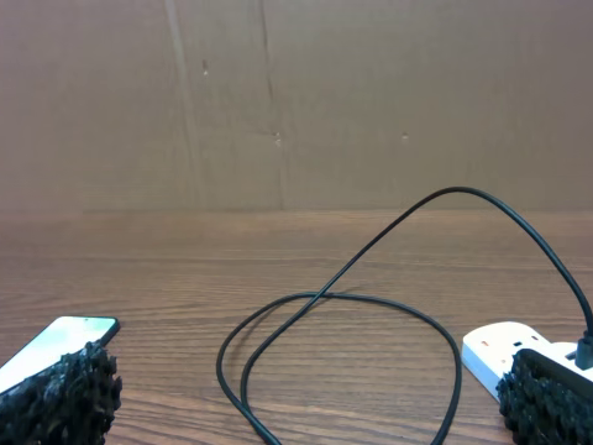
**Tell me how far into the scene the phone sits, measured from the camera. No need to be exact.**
401 millimetres

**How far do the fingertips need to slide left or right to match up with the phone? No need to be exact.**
left: 249 millimetres

